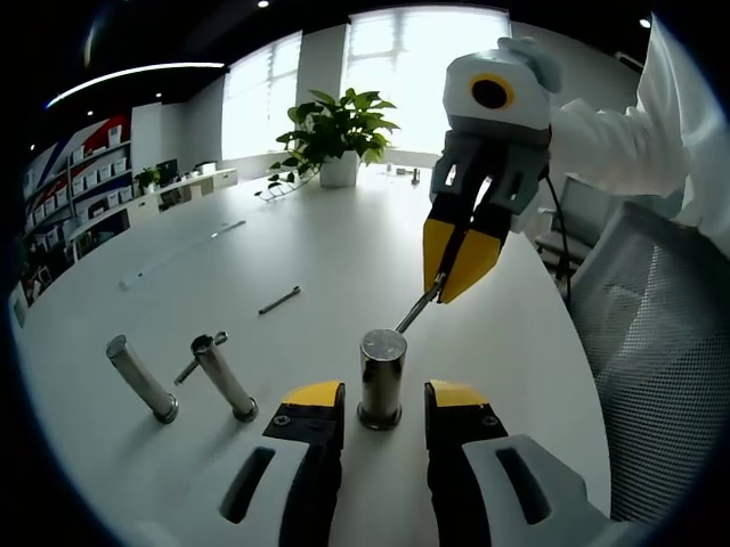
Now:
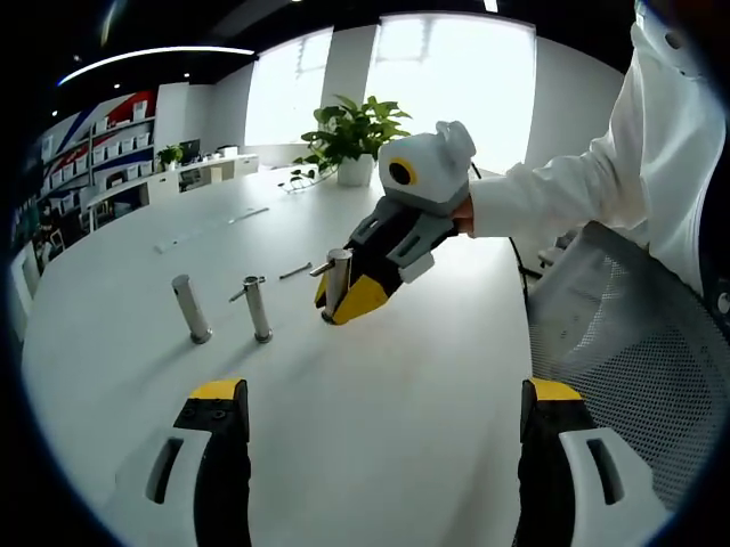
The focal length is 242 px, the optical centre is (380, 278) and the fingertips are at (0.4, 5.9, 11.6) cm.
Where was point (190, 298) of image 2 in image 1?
[134, 368]
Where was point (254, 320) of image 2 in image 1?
[225, 393]
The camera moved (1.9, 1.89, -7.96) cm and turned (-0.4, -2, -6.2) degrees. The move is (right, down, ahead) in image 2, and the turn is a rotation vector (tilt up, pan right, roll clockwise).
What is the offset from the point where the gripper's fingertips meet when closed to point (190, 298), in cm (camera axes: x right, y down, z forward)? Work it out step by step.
In image 1: (134, 368)
Lens distortion: too large to triangulate
Estimated depth ≈ 15.9 cm
Right of the camera ≈ -16.2 cm
Down from the camera ≈ 1.7 cm
Offset = (right, down, depth) - fingertips = (-16.2, 1.7, 15.9) - (0.4, 5.9, 11.6) = (-16.6, -4.2, 4.3) cm
Would the fingertips close on that exact spot? no
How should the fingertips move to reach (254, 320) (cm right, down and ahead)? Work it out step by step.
In image 1: (225, 393)
Lens distortion: too large to triangulate
Estimated depth ≈ 18.6 cm
Right of the camera ≈ -10.8 cm
Down from the camera ≈ 3.6 cm
Offset = (right, down, depth) - fingertips = (-10.8, 3.6, 18.6) - (0.4, 5.9, 11.6) = (-11.2, -2.3, 7.0) cm
Would the fingertips close on that exact spot? no
